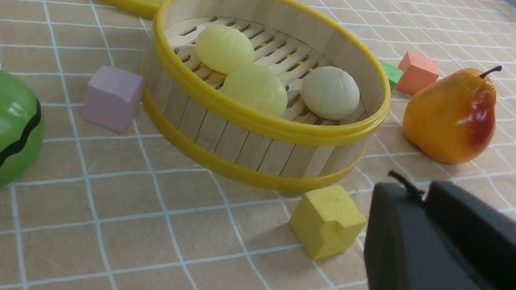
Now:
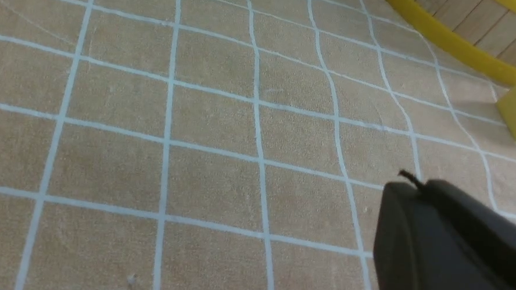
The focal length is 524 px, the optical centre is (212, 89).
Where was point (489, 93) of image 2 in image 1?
[281, 212]
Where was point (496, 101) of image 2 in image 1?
[289, 218]
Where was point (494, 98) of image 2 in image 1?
[287, 216]
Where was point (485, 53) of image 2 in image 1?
[269, 175]
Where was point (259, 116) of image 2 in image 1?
out of view
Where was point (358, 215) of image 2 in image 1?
out of view
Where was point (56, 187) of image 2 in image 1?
out of view
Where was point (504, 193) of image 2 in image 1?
out of view
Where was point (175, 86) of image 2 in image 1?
out of view
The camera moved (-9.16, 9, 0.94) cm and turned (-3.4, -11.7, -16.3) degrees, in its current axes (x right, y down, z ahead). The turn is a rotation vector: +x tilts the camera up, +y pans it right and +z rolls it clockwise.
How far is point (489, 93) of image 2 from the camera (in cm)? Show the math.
Same point in image 1: (281, 212)
Lens distortion: small
Corrected for the turn = (281, 212) rotated by (3.4, 11.7, 16.3) degrees = (356, 215)
Shift in x = 356 - 489 = -133 px
Pixels from centre = 356 - 212 = 144 px
Depth = (focal length * move right - pixels from centre * move ahead) / shift = (524 * (-9.16) - 144 * 0.94) / (-133) = (-4799.84 - 135.36) / (-133) = -4935.2 / (-133) = 37.1 cm
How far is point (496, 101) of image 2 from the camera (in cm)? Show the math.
Same point in image 1: (289, 218)
Lens distortion: small
Corrected for the turn = (289, 218) rotated by (3.4, 11.7, 16.3) degrees = (363, 223)
Shift in x = 363 - 496 = -133 px
Pixels from centre = 363 - 212 = 151 px
Depth = (focal length * move right - pixels from centre * move ahead) / shift = (524 * (-9.16) - 151 * 0.94) / (-133) = (-4799.84 - 141.94) / (-133) = -4941.78 / (-133) = 37.2 cm
